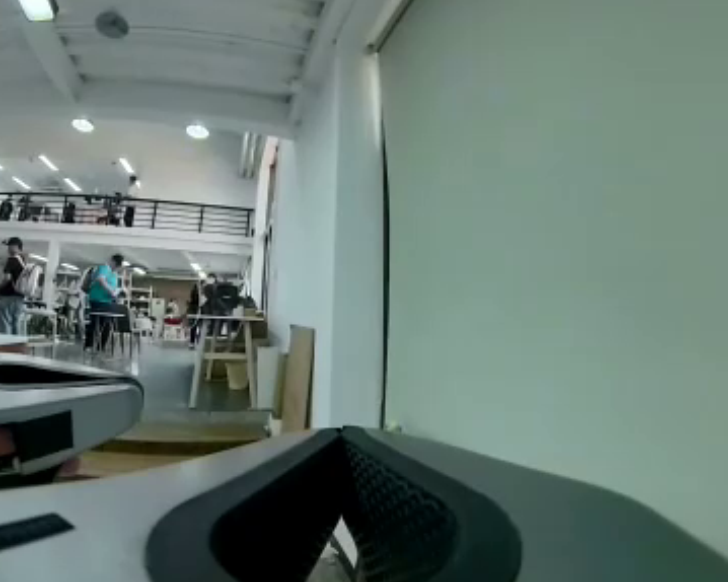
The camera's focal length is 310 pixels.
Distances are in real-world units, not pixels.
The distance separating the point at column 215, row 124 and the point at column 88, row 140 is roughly 489 cm.
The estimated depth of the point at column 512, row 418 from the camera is 72 cm.
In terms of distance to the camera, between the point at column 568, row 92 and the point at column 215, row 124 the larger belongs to the point at column 215, row 124.
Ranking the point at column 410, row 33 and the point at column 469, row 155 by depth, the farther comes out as the point at column 410, row 33.
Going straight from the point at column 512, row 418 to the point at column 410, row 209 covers 86 cm.
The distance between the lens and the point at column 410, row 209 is 123 cm.
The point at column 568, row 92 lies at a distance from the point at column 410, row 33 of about 102 cm.
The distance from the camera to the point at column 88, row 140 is 425 cm.
